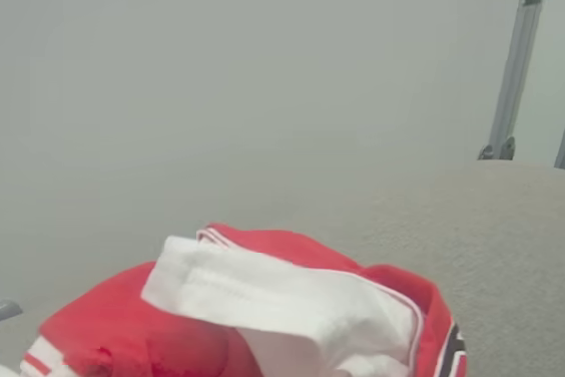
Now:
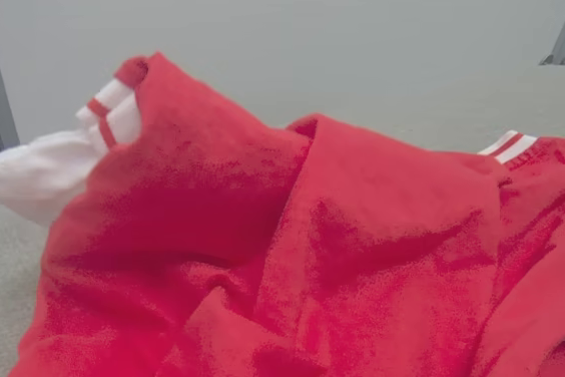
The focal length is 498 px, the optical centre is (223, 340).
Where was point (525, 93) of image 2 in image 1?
[423, 186]
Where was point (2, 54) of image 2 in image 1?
out of view
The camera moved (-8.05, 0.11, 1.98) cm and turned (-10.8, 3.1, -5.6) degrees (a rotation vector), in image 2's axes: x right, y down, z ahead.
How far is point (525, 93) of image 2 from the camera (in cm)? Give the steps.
In image 1: (423, 186)
Lens distortion: too large to triangulate
Depth ~ 41.9 cm
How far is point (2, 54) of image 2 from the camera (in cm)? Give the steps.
In image 1: out of view, so can't triangulate
Depth ~ 47.2 cm
